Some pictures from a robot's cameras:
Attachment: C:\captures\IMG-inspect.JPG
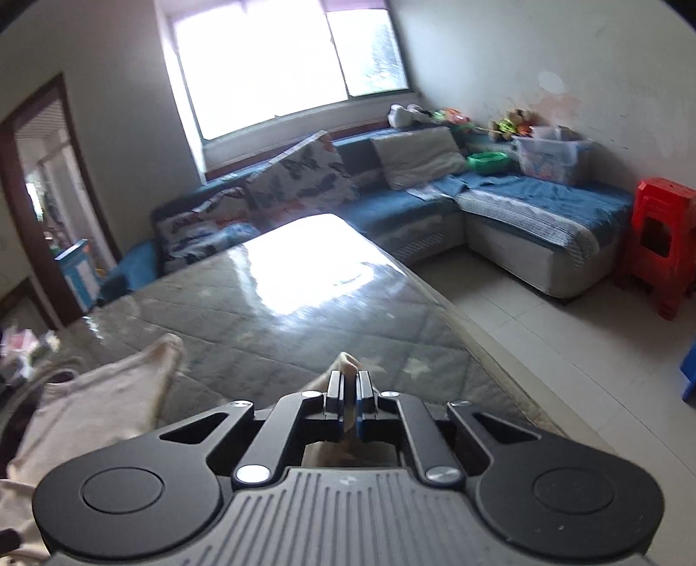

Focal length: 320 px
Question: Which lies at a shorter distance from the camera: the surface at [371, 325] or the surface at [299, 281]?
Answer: Looking at the surface at [371, 325] and the surface at [299, 281], the camera sits closer to the surface at [371, 325].

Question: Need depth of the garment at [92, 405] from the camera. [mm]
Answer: The depth at the garment at [92, 405] is 273 mm.

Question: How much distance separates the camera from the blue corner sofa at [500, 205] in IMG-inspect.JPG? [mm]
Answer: Judging by eye, the blue corner sofa at [500, 205] in IMG-inspect.JPG is 1339 mm from the camera.

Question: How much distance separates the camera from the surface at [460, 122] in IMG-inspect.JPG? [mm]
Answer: The distance from the camera to the surface at [460, 122] in IMG-inspect.JPG is 2101 mm.

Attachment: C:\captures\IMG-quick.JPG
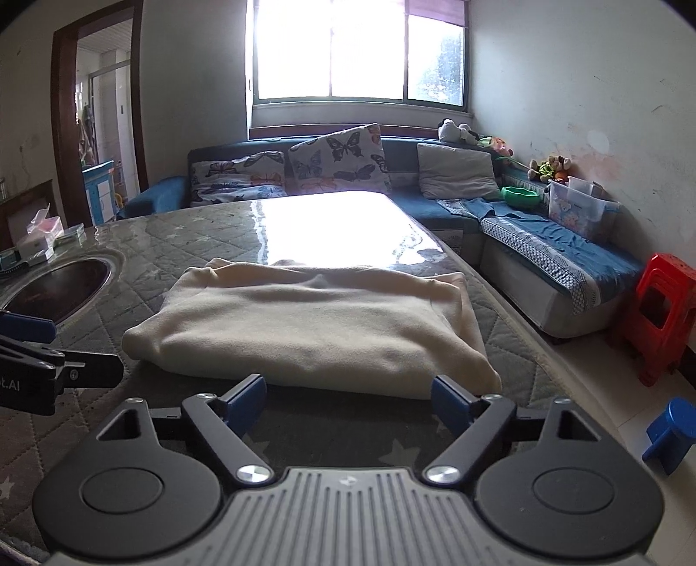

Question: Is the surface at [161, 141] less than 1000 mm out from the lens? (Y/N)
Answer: N

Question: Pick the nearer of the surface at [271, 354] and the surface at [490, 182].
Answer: Of the surface at [271, 354] and the surface at [490, 182], nearest the camera position is the surface at [271, 354].

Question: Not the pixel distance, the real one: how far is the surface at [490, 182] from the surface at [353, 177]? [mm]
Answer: Measured point to point, the surface at [490, 182] and the surface at [353, 177] are 989 mm apart.

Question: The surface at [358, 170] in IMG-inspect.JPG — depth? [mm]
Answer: Along the camera's viewing axis, the surface at [358, 170] in IMG-inspect.JPG is 2037 mm out.

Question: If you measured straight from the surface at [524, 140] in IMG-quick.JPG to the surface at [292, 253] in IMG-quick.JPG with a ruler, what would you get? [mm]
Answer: The distance separating the surface at [524, 140] in IMG-quick.JPG and the surface at [292, 253] in IMG-quick.JPG is roughly 2528 mm.

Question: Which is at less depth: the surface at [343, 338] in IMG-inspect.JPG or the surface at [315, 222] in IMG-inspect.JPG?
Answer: The nearer to the camera, of the surface at [343, 338] in IMG-inspect.JPG and the surface at [315, 222] in IMG-inspect.JPG, is the surface at [343, 338] in IMG-inspect.JPG.

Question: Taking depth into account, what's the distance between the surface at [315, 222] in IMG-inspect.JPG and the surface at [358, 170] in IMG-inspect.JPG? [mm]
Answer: Measured in 3D, the distance from the surface at [315, 222] in IMG-inspect.JPG to the surface at [358, 170] in IMG-inspect.JPG is 1608 mm.

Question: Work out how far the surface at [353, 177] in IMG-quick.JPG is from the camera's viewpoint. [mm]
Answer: The distance between the camera and the surface at [353, 177] in IMG-quick.JPG comes out to 1934 mm.

